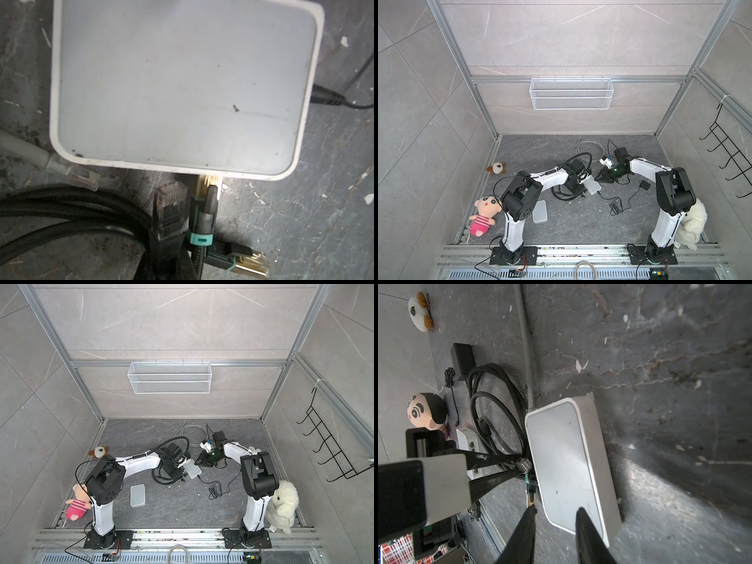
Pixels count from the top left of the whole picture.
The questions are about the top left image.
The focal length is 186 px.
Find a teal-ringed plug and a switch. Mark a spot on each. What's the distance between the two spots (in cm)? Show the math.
Teal-ringed plug: pixel (203, 212), depth ≈ 8.7 cm
Switch: pixel (182, 86), depth ≈ 7.3 cm
Offset across the image ≈ 5.1 cm
Depth offset = 8.7 − 7.3 = 1.4 cm
Straight-line distance = √(offset across the image² + depth offset²) = √(5.1² + 1.4²) = 5.3 cm
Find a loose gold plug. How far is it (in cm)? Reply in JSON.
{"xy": [245, 264], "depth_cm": 10.1}
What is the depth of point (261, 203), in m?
0.113
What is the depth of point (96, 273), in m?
0.102
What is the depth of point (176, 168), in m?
0.077
